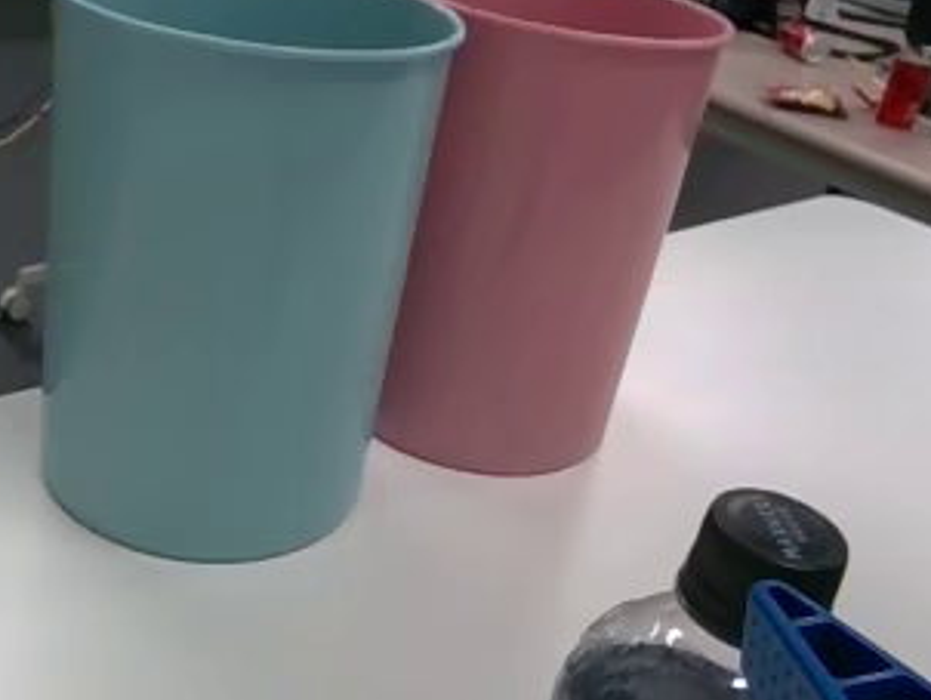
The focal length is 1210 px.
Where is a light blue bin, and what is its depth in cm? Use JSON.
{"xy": [232, 195], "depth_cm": 43.1}
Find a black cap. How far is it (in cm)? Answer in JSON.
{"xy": [741, 538], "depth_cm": 25.0}
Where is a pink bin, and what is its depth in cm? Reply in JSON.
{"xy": [562, 146], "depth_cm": 51.8}
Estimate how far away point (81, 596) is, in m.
0.478
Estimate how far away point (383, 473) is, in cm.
58.7
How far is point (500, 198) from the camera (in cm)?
53.2
